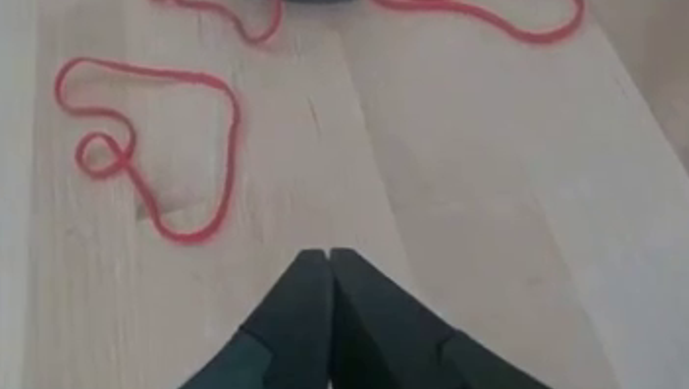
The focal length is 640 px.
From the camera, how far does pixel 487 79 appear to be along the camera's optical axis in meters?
0.246

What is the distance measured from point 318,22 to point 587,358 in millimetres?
165

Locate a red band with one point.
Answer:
(159, 150)

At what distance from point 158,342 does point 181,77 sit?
0.382ft

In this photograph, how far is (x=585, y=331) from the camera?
7.78 inches

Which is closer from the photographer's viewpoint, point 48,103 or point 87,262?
point 87,262

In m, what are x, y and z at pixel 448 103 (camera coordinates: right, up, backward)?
(0.038, 0.034, -0.244)

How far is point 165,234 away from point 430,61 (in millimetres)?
122

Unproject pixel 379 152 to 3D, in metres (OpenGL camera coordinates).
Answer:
(0.012, 0.016, -0.237)

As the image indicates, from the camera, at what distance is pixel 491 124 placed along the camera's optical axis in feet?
0.775

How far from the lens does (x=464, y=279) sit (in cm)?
21.0

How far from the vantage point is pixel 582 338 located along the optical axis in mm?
197

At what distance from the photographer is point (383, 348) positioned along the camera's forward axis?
0.074 m

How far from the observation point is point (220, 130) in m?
0.253

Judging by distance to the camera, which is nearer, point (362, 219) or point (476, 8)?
point (362, 219)

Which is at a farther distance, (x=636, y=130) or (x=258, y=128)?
(x=258, y=128)

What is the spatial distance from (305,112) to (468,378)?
7.55 inches

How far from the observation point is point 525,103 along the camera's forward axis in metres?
0.239
